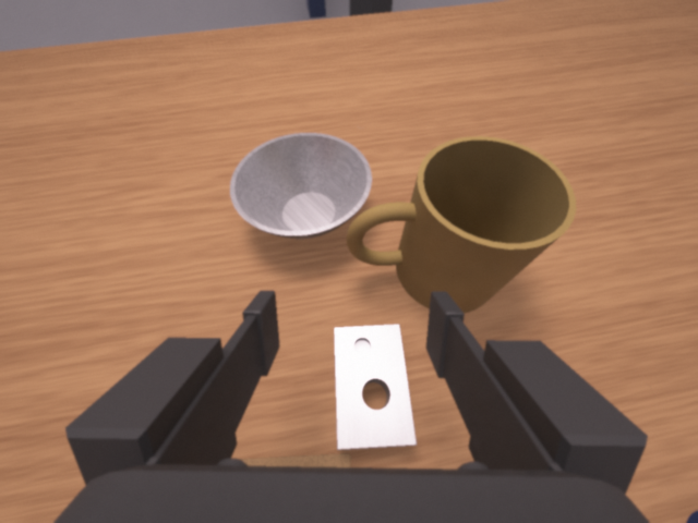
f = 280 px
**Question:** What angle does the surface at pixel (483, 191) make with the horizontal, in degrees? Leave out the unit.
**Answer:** 90

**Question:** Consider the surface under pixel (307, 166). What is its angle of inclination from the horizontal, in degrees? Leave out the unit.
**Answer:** 54

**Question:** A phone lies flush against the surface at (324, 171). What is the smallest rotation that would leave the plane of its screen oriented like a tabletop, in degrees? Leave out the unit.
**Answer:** 53

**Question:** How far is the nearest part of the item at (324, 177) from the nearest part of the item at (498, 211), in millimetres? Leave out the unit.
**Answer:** 13

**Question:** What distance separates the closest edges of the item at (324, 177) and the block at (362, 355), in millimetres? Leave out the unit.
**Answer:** 60

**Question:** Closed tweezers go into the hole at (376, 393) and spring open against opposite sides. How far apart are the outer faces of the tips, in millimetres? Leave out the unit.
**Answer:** 16

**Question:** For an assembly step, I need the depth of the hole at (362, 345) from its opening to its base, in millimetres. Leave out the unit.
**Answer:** 8

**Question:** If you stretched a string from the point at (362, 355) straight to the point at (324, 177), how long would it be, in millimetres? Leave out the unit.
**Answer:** 153

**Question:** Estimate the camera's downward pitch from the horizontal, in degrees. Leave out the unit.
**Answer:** 60

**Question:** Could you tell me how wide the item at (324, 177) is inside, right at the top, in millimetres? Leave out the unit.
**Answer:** 96

